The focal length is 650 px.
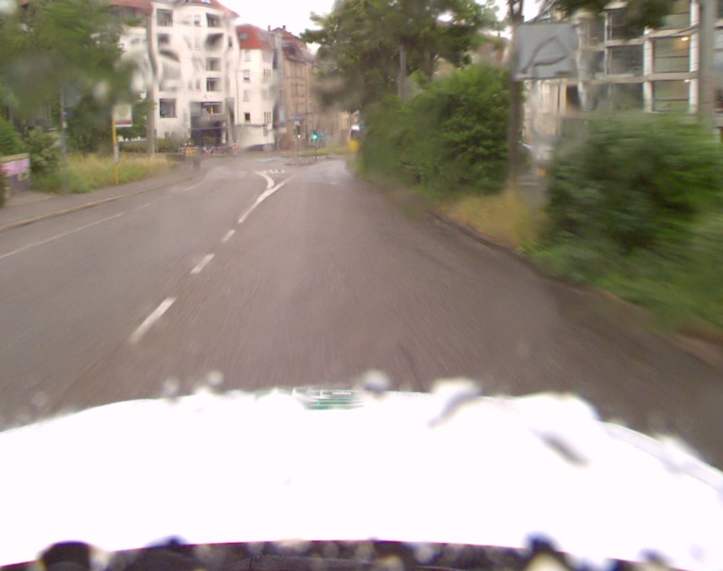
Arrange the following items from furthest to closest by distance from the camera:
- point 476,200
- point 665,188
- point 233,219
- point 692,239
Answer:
point 233,219, point 476,200, point 665,188, point 692,239

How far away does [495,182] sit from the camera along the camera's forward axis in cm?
1457

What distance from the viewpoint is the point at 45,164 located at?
20911 mm

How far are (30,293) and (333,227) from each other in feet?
22.2

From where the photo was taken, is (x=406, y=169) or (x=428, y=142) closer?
(x=428, y=142)

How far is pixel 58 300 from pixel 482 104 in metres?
10.2

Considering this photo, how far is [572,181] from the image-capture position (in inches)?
294

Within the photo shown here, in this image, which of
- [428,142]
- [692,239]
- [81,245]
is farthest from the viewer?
[428,142]

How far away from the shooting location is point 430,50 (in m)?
20.1

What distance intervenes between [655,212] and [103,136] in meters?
34.7

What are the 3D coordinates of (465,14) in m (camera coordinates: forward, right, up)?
(19.14, 3.20, 8.09)

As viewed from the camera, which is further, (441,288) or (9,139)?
(9,139)

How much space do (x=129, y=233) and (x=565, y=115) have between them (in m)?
58.0

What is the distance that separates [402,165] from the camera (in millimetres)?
21694

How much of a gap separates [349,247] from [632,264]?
468 cm

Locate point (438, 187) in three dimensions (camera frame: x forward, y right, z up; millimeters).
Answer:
(14976, 1723, 2215)

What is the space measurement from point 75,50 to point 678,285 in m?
36.2

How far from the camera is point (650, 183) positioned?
6.92 m

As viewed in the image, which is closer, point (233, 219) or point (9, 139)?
point (233, 219)

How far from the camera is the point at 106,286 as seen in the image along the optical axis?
25.0 feet

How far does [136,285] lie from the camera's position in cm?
766

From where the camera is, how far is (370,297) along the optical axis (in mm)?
7008

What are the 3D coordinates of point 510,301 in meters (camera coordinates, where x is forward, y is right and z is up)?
(6.97, 1.47, -0.12)
